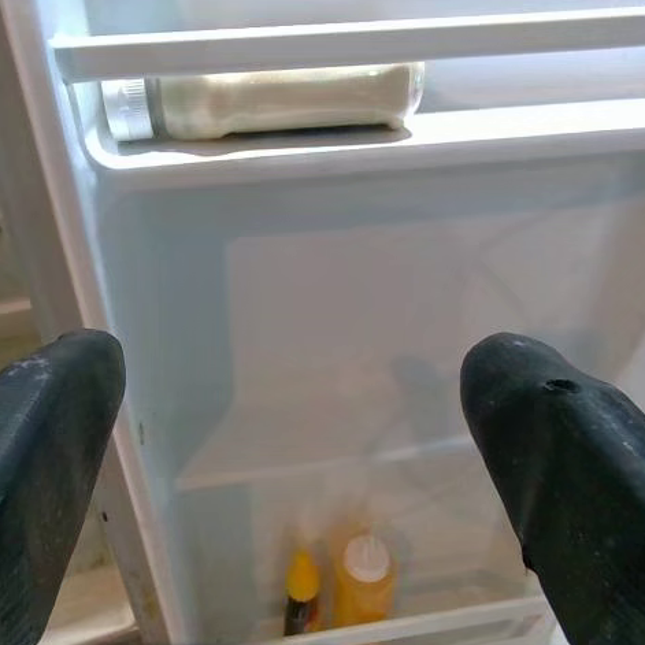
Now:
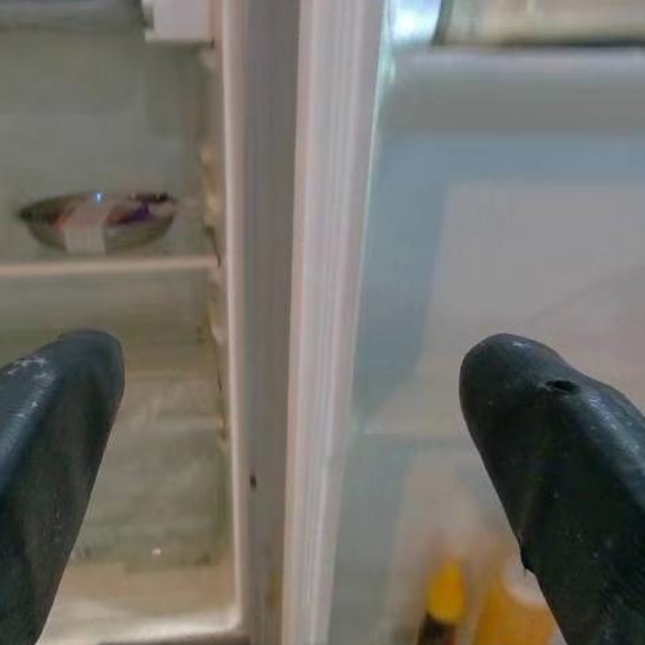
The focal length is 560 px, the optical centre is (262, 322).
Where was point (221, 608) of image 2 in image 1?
[118, 609]
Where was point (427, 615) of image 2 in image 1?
[289, 596]
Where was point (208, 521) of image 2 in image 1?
[93, 530]
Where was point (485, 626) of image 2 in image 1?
[338, 600]
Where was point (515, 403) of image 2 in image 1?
on the gripper
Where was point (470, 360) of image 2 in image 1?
on the gripper
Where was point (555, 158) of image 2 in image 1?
[317, 212]
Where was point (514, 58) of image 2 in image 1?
[230, 159]
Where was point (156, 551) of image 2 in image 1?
hidden
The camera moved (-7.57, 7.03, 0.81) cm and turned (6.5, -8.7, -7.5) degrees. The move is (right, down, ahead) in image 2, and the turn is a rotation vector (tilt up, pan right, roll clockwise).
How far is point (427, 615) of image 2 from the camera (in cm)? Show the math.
Same point in image 1: (289, 596)
Lens distortion: small
With the camera's turn undone = (289, 596) rotated by (-6.5, 8.7, 7.5) degrees = (336, 692)
Parallax in x = 336 - 427 = -91 px
Pixels from centre = 336 - 262 = 74 px
Depth = (focal length × move right - pixels from centre × move ahead) / parallax = (560 × (-7.57) - 74 × 0.81) / (-91) = (-4239.2 - 59.94) / (-91) = -4299.14 / (-91) = 47.2 cm
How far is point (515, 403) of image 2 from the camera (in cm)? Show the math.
Same point in image 1: it moves with the camera, so can't triangulate
Depth ≈ 8.3 cm
